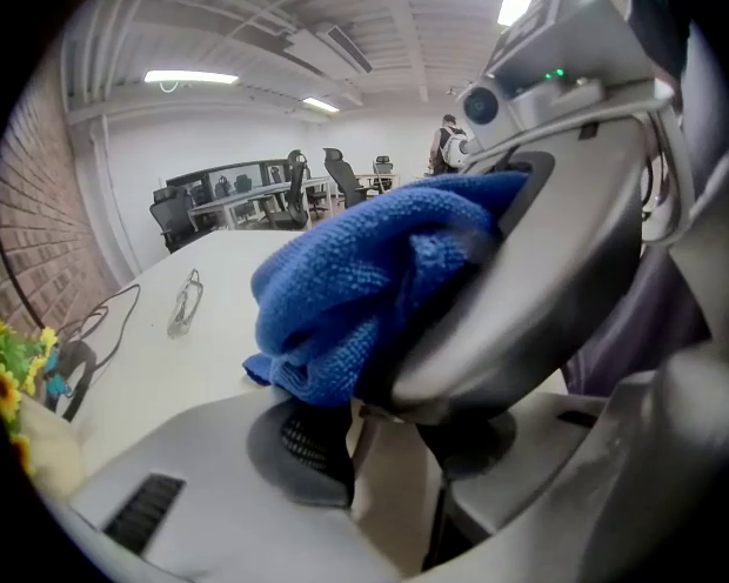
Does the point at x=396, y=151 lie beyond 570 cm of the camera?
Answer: no
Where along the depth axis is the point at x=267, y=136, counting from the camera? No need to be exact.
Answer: about 305 cm
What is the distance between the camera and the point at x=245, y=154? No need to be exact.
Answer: about 285 cm
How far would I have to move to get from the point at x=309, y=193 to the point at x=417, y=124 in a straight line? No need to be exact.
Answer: about 316 cm
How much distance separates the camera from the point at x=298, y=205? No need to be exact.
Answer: about 173 cm
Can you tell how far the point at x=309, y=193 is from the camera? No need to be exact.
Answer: about 325 cm
